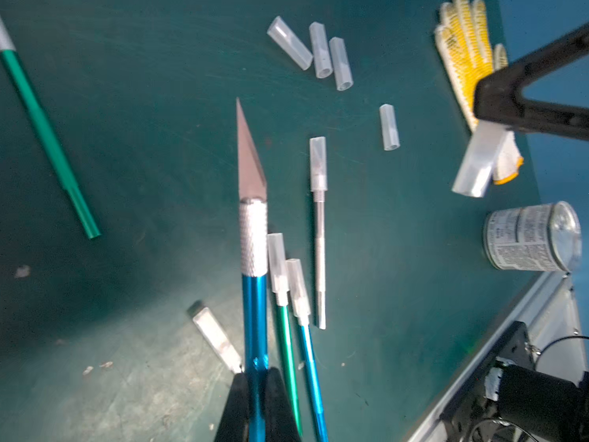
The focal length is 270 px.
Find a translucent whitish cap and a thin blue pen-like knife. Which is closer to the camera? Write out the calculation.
Translucent whitish cap: pixel (318, 159), depth ≈ 21.0 cm
Thin blue pen-like knife: pixel (255, 294), depth ≈ 8.6 cm
Comparison: 8.6 < 21.0
Answer: thin blue pen-like knife
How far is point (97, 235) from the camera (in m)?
0.142
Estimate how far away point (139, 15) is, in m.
0.159
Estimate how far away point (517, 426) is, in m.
0.284
